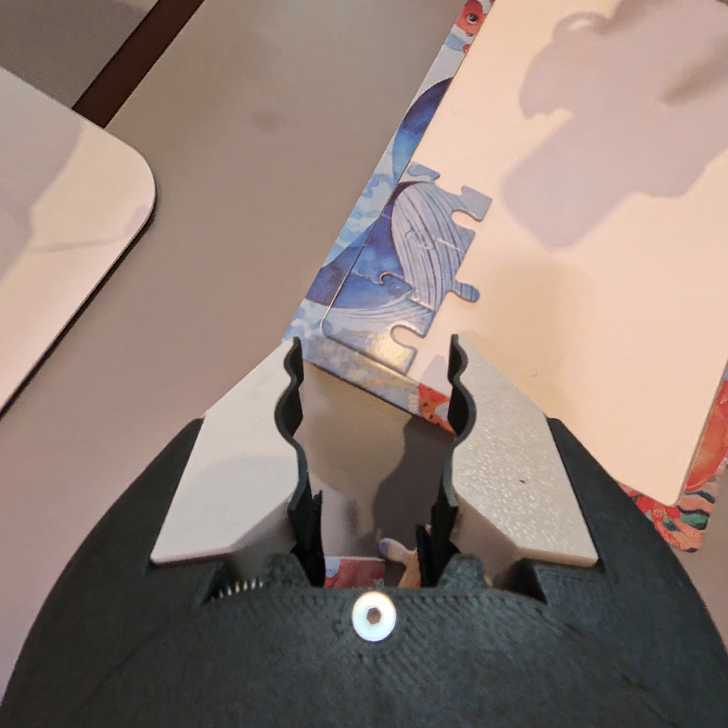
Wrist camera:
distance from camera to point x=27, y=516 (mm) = 157
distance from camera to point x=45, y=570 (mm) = 154
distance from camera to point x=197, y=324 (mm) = 171
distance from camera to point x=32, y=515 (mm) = 157
